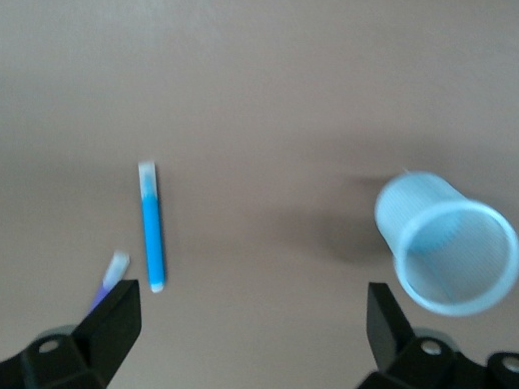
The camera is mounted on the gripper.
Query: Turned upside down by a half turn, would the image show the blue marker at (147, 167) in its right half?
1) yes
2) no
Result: 1)
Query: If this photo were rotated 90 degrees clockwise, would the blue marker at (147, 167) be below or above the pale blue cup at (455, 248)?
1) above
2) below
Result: 1)
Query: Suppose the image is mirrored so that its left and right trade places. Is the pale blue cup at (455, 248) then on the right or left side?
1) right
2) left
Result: 2)
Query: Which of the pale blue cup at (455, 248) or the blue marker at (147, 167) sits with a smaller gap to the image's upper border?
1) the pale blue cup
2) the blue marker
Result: 2)
